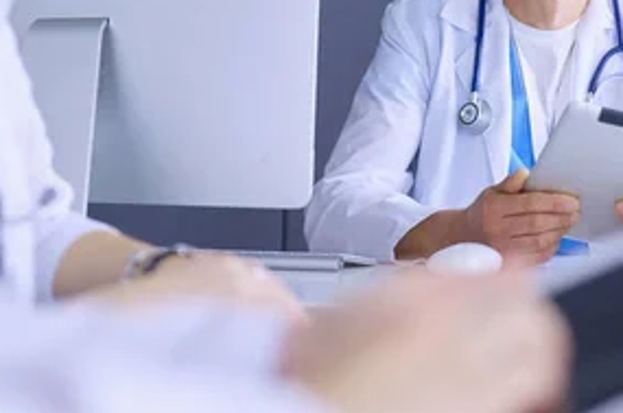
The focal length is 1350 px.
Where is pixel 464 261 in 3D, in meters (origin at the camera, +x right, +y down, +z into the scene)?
(0.17, 0.06, 1.46)

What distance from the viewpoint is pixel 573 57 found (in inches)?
98.5

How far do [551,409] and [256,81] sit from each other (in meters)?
0.97

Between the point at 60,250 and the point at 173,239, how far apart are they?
190 cm

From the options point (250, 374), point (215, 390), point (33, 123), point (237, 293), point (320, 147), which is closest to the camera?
point (215, 390)

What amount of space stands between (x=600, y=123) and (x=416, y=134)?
0.95m

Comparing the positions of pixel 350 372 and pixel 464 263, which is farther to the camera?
pixel 464 263

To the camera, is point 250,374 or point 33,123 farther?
point 33,123

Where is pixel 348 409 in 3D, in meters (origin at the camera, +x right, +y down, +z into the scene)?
(0.01, 0.07, 0.49)

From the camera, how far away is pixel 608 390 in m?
0.53

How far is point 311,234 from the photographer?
2.22 metres

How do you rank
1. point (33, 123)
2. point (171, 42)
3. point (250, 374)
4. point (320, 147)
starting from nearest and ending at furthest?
point (250, 374), point (33, 123), point (171, 42), point (320, 147)

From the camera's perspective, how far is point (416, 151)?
251cm

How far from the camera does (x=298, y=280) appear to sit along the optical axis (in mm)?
1488

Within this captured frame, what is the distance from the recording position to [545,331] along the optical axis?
517 millimetres

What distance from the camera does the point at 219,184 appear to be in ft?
4.88

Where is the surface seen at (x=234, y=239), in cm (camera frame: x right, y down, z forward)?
(-18, 8, 315)

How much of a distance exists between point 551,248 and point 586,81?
81 cm

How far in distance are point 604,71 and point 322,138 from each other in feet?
2.80

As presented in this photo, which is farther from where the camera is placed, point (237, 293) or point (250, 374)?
point (237, 293)

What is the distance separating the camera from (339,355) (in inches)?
21.8

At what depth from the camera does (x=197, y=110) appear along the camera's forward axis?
4.87 feet

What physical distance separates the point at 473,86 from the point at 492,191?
2.42 ft
